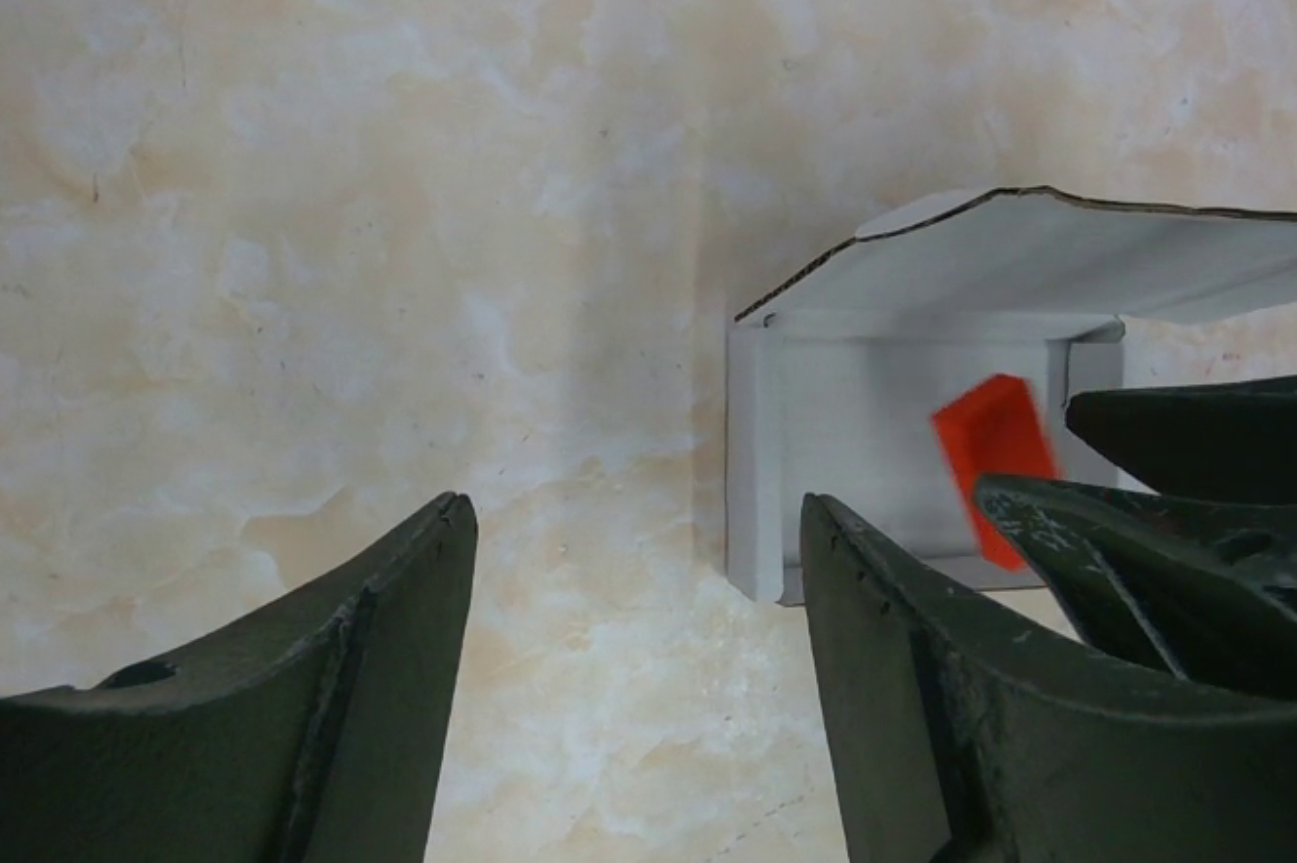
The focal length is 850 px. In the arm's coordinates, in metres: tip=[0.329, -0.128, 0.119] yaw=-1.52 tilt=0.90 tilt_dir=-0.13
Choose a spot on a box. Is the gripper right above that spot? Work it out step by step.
Box: pixel (878, 358)
Spot straight below the gripper: (556, 475)
Gap right in the picture ≈ 0.105 m
Gap up in the picture ≈ 0.037 m
Picture right, in the arm's axes = (cos(yaw), sin(yaw)) = (cos(-1.52), sin(-1.52)) = (0.051, -0.999)
Picture up, in the arm's axes = (-sin(yaw), cos(yaw)) = (0.999, 0.051)
Move = gap right × picture right + gap up × picture up = 0.105 × (0.051, -0.999) + 0.037 × (0.999, 0.051) = (0.042, -0.103) m
Target = tip + move = (0.329, -0.128) + (0.042, -0.103) = (0.371, -0.231) m
Distance to move = √(0.042² + (-0.103)²) = 0.111 m
Lined up (within 0.02 m)? 0.111 ≥ 0.02, so no
